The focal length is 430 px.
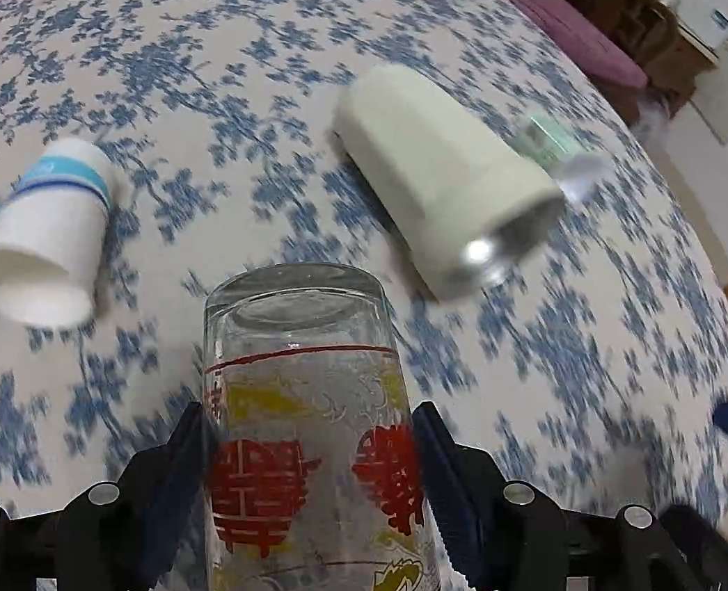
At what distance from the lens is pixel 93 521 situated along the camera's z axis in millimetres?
60

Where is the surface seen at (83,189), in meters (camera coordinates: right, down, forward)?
(-0.134, -0.053, 0.170)

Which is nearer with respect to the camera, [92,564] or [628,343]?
[92,564]

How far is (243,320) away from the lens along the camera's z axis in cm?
10.0

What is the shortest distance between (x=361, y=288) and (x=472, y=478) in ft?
0.177

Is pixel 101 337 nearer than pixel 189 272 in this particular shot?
Yes

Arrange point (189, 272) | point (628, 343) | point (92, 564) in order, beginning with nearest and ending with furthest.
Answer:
1. point (92, 564)
2. point (189, 272)
3. point (628, 343)

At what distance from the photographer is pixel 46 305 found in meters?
0.171

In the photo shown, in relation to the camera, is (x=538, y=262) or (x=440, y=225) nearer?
(x=440, y=225)

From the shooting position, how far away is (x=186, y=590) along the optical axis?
0.481 feet

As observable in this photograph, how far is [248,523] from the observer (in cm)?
8.1

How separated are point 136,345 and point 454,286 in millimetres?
177

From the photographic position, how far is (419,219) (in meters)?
0.208

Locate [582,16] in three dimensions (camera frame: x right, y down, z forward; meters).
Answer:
(0.718, -0.870, 1.009)

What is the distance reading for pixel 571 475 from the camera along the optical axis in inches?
8.83

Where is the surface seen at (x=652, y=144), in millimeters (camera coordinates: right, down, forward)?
(1191, -607, 1372)

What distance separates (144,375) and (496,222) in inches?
7.07

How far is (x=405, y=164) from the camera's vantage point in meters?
0.212

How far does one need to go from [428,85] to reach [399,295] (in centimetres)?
12.6

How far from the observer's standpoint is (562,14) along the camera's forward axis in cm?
91.3

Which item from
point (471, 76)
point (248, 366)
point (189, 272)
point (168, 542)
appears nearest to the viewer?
point (168, 542)

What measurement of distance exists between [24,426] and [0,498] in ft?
0.136

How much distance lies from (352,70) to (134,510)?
363 mm
